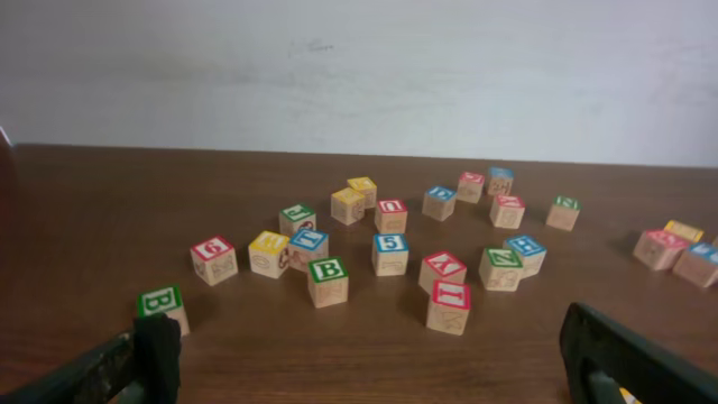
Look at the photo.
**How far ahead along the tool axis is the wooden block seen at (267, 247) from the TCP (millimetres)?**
about 223 millimetres

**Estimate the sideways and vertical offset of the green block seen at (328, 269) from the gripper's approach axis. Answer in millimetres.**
left by 27 millimetres / down by 125 millimetres

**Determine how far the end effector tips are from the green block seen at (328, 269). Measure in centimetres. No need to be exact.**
about 23 centimetres

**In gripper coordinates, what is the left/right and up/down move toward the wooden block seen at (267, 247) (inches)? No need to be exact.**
left by 3 inches / down by 5 inches

